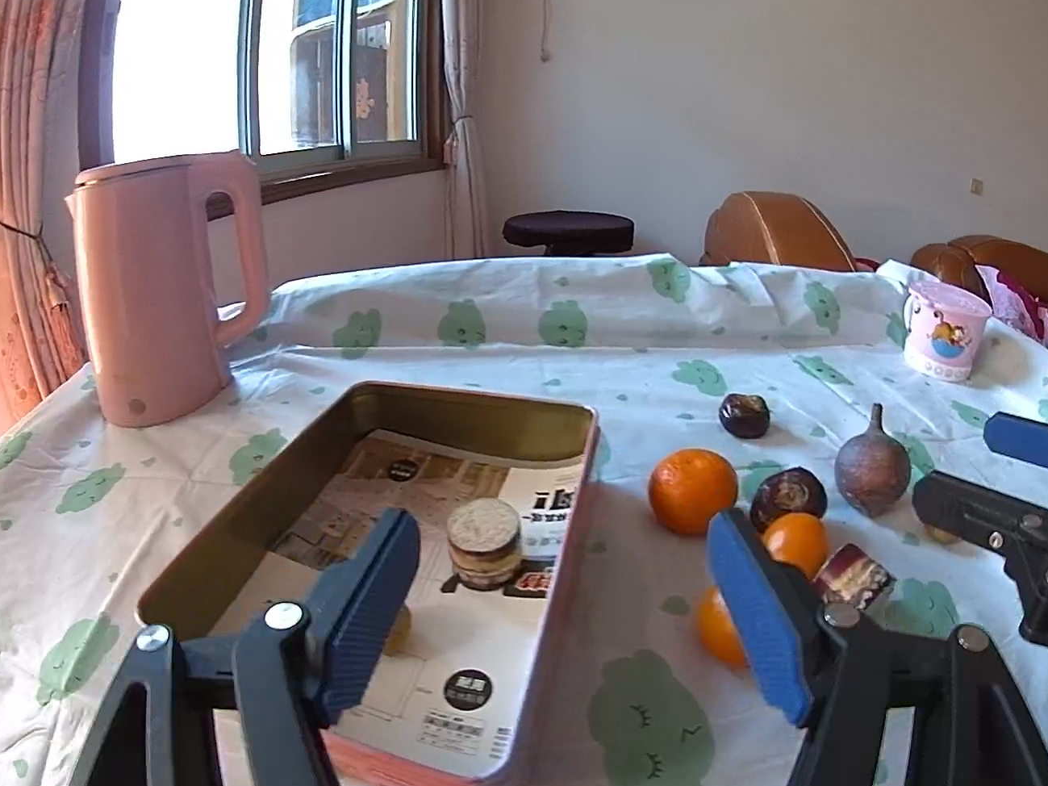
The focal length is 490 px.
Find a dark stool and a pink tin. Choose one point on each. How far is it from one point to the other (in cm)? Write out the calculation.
Dark stool: pixel (569, 232), depth ~ 201.3 cm
Pink tin: pixel (464, 394), depth ~ 27.3 cm
Difference across the image ~ 66.4 cm
Depth difference = 201.3 - 27.3 = 174.0 cm
Straight-line distance = sqrt(difference across the image**2 + depth difference**2) = sqrt(66.4**2 + 174.0**2) = 186.2 cm
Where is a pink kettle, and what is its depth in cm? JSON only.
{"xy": [161, 289], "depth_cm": 28.8}
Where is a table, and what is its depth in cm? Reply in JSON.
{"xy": [496, 337], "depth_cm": 44.1}
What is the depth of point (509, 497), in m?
0.26
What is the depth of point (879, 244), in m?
2.20
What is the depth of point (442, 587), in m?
0.20
